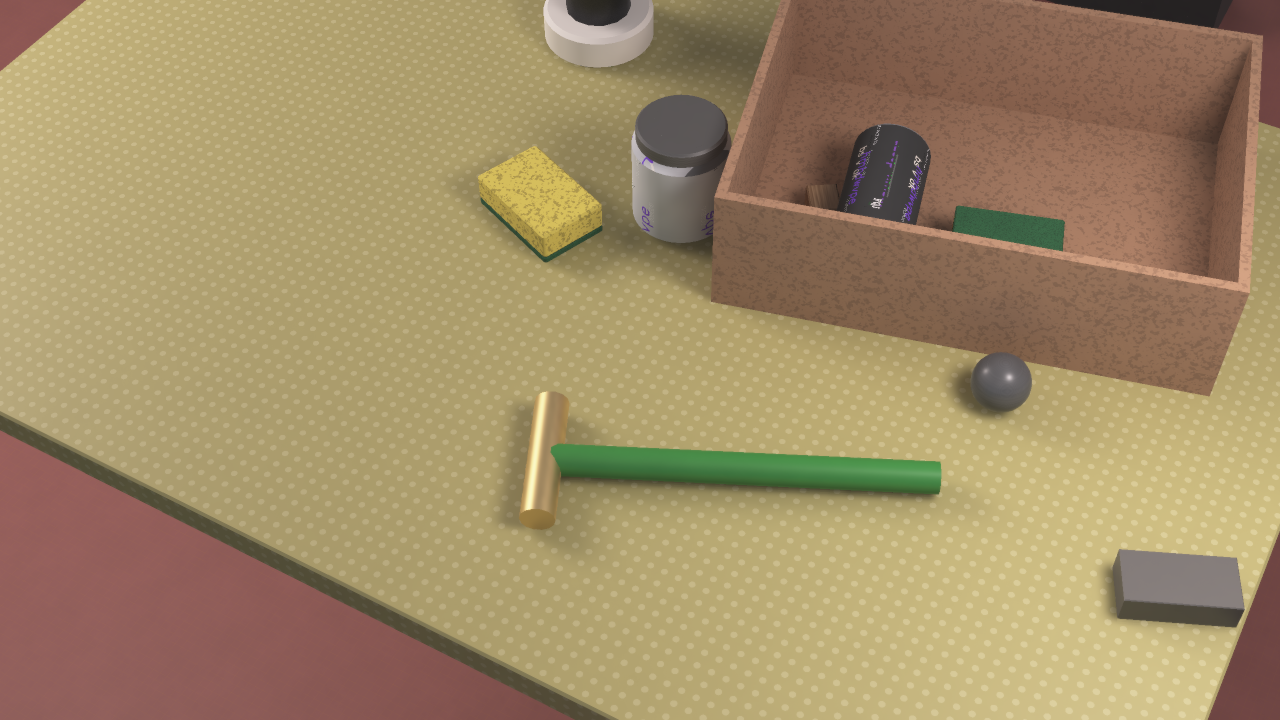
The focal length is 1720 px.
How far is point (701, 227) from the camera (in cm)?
143.5
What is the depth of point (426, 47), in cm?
162.1
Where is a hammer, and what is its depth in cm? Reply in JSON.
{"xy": [694, 466], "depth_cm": 127.2}
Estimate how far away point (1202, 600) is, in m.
1.191
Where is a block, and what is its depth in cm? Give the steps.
Position in the image: (1178, 588)
Opposite edges: (1114, 583), (1241, 593)
Size in pixels = √((1241 - 1114)² + (593 - 583)²) = 127 px
Physical size ≈ 8.8 cm
Depth = focal length · physical size / size in pixels = 1720 · 8.8 / 127 = 119.2 cm
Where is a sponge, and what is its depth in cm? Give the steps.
Position in the image: (540, 203)
Opposite edges: (500, 164), (581, 241)
Size in pixels = √((581 - 500)² + (241 - 164)²) = 112 px
Physical size ≈ 10.0 cm
Depth = focal length · physical size / size in pixels = 1720 · 10.0 / 112 = 153.6 cm
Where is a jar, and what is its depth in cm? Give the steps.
Position in the image: (678, 167)
Opposite edges: (661, 239), (691, 96)
Size in pixels = √((691 - 661)² + (239 - 96)²) = 146 px
Physical size ≈ 12.1 cm
Depth = focal length · physical size / size in pixels = 1720 · 12.1 / 146 = 142.5 cm
